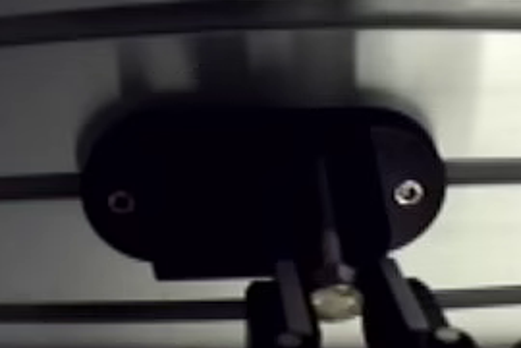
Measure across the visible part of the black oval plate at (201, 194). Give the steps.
True size ≈ 10.4 cm
Edge pixels: (80, 191), (444, 191)
Size in the image = 444 − 80 = 364 px
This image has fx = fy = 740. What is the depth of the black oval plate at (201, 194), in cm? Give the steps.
Depth = focal length × true size ÷ size in the image = 740 × 10.4 ÷ 364 = 21.1 cm
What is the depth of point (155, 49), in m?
0.19
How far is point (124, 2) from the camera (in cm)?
18.6
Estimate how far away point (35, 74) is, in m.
0.20
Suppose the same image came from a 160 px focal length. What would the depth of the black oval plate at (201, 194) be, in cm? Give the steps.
Depth = focal length × true size ÷ size in the image = 160 × 10.4 ÷ 364 = 4.6 cm
